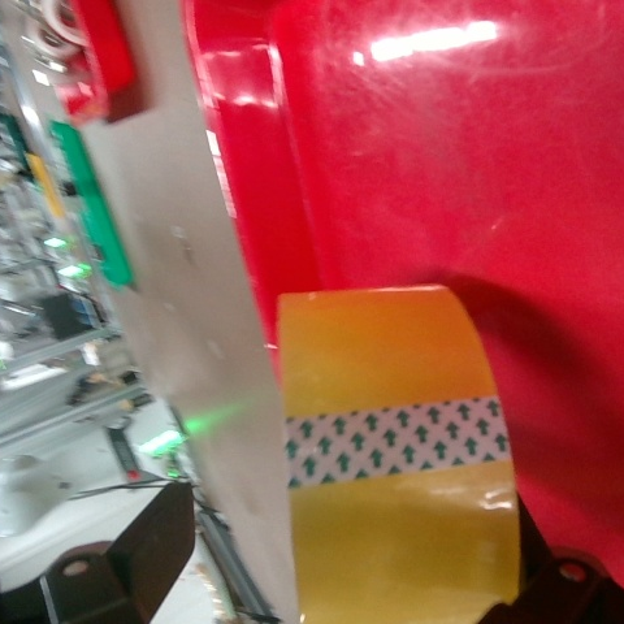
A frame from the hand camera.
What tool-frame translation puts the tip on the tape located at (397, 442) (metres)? 0.014 to the right, 0.038 up, 0.051 back
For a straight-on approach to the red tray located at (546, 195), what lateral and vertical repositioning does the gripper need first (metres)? 0.053 to the right, 0.093 up
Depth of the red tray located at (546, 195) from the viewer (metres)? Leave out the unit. 0.127
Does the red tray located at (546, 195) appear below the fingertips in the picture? no
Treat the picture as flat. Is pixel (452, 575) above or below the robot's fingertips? below
